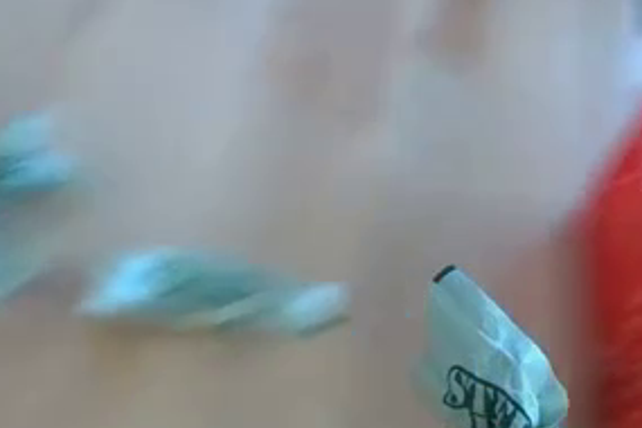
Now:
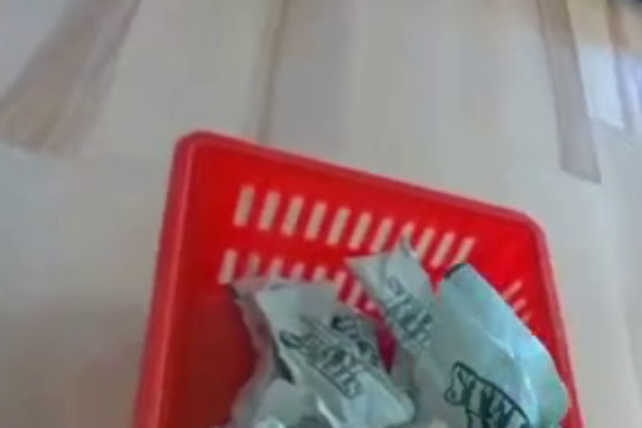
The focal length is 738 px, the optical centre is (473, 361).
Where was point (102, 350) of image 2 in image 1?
[531, 234]
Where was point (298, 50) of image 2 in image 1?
out of view
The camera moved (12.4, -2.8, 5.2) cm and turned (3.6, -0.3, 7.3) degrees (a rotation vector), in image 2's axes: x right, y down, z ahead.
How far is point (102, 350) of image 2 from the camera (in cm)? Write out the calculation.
Match in image 1: (531, 234)
Lens distortion: small
With the camera's turn undone = (531, 234) rotated by (-3.6, 0.3, -7.3) degrees = (521, 275)
Disparity in x = 521 - 102 = 419 px
Pixels from centre = 521 - 473 = 48 px
Depth = (focal length * move right - pixels from centre * move ahead) / disparity = (738 * 12.4 - 48 * 5.2) / 419 = (9151.2 - 249.6) / 419 = 8901.6 / 419 = 21.2 cm
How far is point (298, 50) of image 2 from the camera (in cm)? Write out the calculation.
Match in image 1: out of view, so can't triangulate
Estimated depth ≈ 31.4 cm
